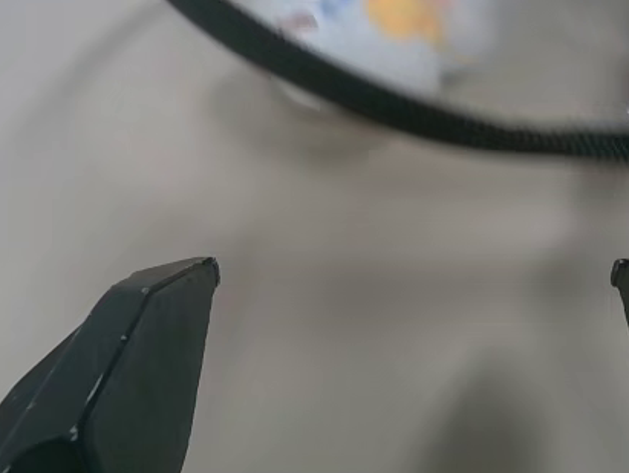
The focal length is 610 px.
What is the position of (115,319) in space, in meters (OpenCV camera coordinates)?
(-0.023, 0.010, 0.074)

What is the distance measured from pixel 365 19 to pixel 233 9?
0.150ft

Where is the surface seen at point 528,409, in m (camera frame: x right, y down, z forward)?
(0.041, 0.033, 0.114)

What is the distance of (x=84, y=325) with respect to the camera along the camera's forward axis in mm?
73

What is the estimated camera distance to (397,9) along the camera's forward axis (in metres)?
0.154

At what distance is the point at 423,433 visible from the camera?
117 millimetres

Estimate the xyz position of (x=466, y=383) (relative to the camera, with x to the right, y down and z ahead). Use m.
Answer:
(0.031, 0.030, 0.121)

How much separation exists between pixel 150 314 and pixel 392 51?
0.340 feet

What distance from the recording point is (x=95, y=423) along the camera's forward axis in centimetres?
6.3

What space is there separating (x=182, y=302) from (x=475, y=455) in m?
0.063

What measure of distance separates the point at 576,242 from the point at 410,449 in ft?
0.199

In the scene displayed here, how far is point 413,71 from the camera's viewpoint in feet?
0.513

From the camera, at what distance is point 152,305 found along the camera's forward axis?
3.04 inches

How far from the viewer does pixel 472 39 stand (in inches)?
6.70

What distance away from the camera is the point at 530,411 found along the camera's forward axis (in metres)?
0.114

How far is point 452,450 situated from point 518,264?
0.045 metres

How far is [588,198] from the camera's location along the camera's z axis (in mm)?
144
